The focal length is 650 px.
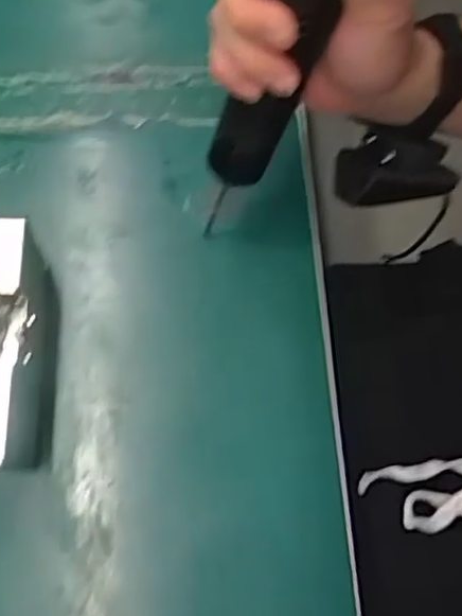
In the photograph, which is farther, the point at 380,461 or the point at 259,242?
the point at 380,461

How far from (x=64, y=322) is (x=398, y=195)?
21.3cm

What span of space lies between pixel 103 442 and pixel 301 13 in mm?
251

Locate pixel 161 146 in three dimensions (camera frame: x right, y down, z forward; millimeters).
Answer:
(-49, -112, 431)

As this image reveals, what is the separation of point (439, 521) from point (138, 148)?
1.016ft

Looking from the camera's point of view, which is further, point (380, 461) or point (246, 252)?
point (380, 461)

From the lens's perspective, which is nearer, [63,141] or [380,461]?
[63,141]

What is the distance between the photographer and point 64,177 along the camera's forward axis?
0.42 m

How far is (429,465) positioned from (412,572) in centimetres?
6.8

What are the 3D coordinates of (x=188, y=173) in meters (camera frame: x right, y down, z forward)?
(-0.030, -0.092, 0.428)

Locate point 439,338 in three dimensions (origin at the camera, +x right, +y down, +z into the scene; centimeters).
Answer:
(15.2, 2.0, 51.2)

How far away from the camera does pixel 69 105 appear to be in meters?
0.43

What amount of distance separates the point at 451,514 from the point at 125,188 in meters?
0.29

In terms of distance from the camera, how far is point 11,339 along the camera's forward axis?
317mm

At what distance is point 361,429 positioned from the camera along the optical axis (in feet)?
1.63

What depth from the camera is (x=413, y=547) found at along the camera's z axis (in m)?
0.47

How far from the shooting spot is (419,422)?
1.593ft

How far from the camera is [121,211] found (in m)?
0.42

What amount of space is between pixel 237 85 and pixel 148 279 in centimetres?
15.0

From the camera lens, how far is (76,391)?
38.7cm

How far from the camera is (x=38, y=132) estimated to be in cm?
42.4
